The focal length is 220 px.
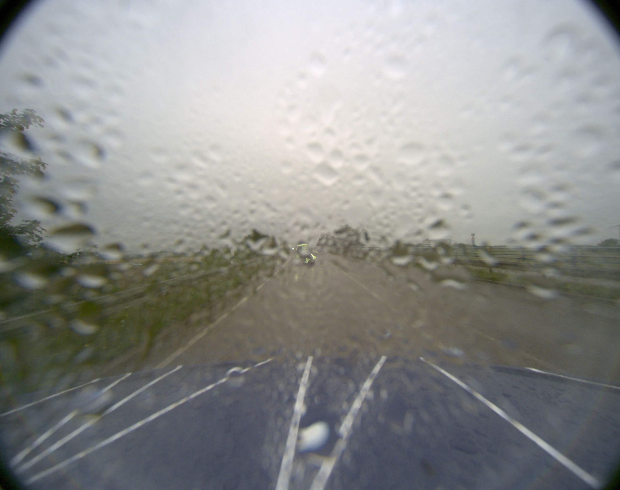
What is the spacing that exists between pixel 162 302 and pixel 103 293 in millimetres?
4864

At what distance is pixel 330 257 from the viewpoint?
90.3ft

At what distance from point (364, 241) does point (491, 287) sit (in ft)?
128

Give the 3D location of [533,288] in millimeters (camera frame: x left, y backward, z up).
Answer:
(-7369, -7228, -1370)

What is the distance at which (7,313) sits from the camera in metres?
4.42

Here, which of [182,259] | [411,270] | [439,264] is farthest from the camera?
[182,259]

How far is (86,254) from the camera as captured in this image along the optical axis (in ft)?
20.2

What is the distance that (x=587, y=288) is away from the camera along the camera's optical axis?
21.8 ft

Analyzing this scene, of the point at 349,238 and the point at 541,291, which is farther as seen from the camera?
the point at 349,238

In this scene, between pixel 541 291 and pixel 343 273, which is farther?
pixel 343 273

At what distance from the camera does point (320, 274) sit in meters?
11.9

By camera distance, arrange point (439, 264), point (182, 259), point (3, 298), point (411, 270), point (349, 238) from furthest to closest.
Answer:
point (349, 238)
point (182, 259)
point (411, 270)
point (439, 264)
point (3, 298)

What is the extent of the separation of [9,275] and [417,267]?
53.4 ft

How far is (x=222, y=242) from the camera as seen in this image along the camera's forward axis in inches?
329

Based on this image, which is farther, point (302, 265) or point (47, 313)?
point (302, 265)

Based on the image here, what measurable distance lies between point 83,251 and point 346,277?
926 centimetres

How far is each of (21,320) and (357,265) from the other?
15.9 meters

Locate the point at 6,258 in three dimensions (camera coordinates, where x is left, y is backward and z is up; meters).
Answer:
(7.62, -5.45, -0.28)

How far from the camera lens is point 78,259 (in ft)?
19.7

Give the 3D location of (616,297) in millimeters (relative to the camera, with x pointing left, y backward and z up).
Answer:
(-8180, -5831, -1334)

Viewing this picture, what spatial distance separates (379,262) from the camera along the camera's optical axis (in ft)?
63.0

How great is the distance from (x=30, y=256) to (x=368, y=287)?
9.70 m

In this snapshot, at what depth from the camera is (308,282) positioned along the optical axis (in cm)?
968
